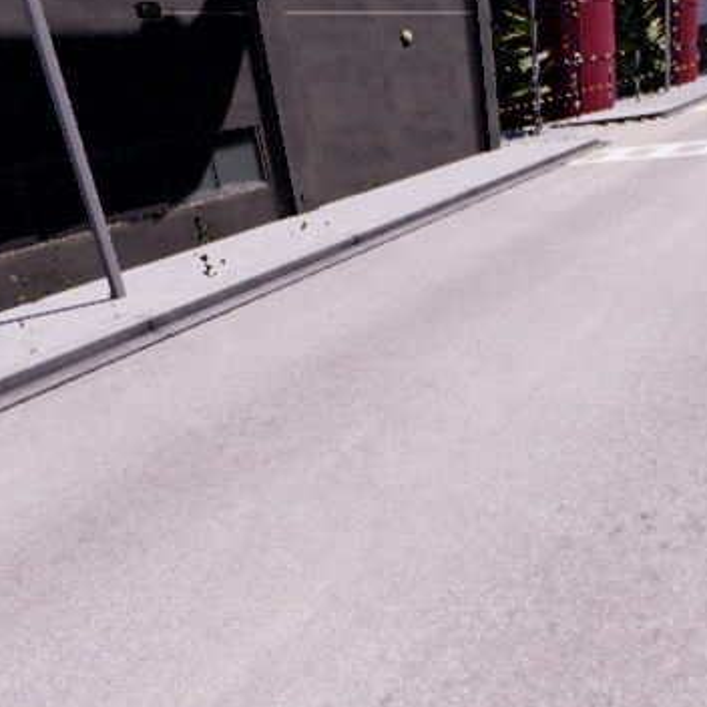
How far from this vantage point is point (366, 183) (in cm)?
1934

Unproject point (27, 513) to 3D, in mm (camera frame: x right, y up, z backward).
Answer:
(-2711, -1325, -5441)

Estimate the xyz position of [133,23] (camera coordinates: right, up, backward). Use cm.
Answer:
(-448, 675, -1308)

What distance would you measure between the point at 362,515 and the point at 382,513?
0.14 m

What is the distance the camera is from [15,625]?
4155 millimetres

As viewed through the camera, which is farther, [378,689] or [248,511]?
[248,511]

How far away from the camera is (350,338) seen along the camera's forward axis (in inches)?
320

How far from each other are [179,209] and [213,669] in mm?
12338

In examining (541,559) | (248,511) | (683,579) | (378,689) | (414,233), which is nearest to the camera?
(378,689)

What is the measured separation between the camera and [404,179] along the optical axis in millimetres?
20675

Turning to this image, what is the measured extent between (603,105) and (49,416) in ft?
130

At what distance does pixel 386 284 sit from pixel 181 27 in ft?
27.1

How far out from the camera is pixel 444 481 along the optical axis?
4.82 metres

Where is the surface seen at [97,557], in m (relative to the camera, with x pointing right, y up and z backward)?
(-1.83, -1.46, -4.69)

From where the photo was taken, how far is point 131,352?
354 inches

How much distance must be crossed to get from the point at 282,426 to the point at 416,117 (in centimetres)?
1732

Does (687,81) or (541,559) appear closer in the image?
(541,559)

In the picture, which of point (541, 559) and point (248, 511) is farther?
point (248, 511)

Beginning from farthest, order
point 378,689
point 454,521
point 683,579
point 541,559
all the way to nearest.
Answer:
point 454,521, point 541,559, point 683,579, point 378,689

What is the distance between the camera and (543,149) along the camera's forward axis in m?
22.4

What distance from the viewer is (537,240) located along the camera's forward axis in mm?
11324

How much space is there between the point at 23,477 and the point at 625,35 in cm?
5292

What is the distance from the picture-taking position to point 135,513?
5.15m
